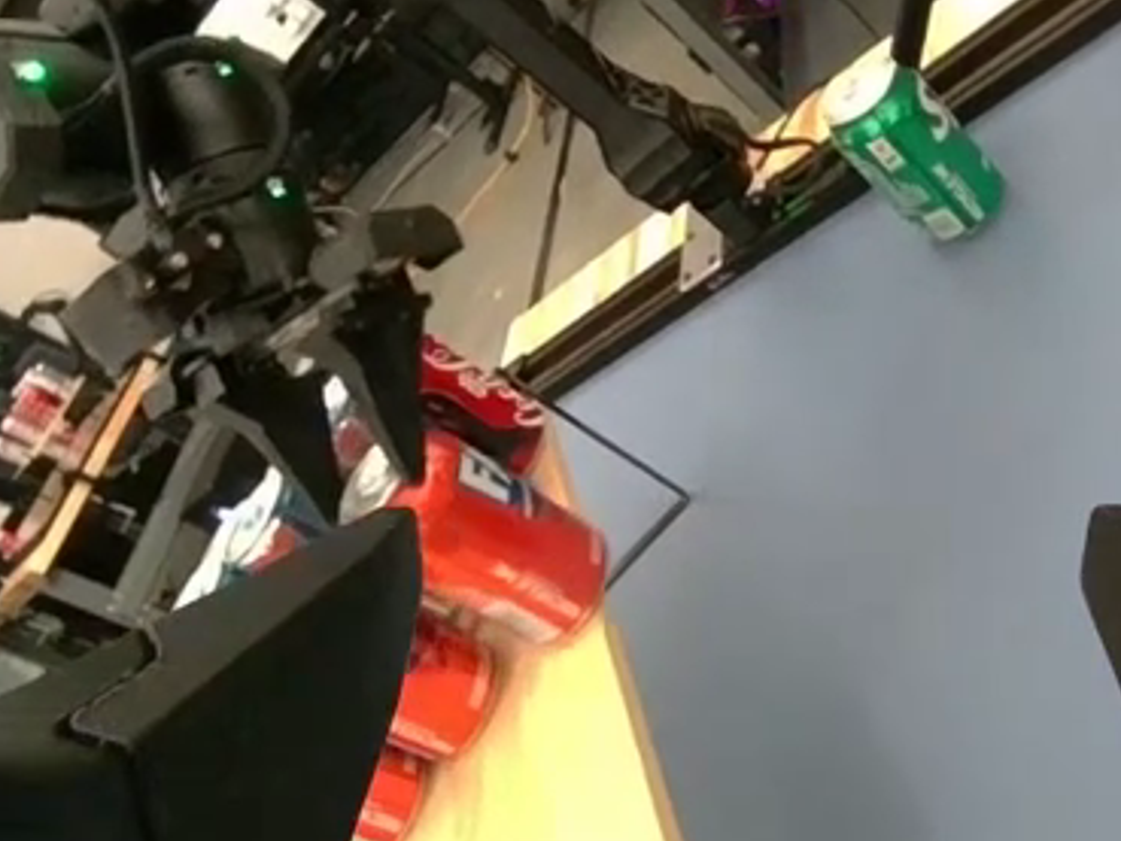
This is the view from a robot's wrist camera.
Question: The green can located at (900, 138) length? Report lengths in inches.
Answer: 5.6

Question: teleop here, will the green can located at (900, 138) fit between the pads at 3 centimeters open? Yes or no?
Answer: no

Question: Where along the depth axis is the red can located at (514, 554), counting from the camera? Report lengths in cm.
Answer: 46.5

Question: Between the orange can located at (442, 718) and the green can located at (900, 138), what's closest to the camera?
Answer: orange can

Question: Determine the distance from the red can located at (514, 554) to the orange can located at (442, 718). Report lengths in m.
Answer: 0.113

